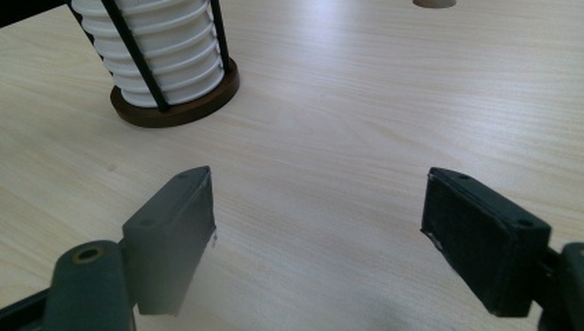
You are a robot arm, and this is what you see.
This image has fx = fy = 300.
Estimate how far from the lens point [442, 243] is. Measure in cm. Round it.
9cm from the camera.
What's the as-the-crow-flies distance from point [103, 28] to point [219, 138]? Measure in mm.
Close to 98mm.
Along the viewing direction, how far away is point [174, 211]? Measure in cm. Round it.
7cm.
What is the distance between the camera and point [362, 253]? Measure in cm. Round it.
Roughly 14cm from the viewpoint.
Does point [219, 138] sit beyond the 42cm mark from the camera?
no
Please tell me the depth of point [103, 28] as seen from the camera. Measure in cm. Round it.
Around 19cm.
